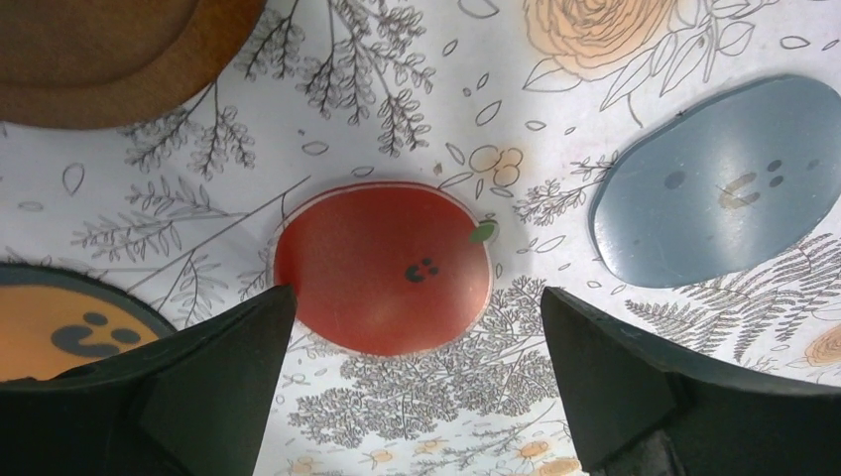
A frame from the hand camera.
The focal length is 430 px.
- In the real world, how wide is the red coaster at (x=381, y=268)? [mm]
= 78
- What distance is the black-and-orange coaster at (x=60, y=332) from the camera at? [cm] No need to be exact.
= 16
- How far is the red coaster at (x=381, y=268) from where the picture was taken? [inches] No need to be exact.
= 6
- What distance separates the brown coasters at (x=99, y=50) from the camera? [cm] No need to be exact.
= 9
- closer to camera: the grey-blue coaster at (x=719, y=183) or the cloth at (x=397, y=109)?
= cloth
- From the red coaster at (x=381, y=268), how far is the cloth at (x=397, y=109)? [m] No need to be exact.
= 0.06
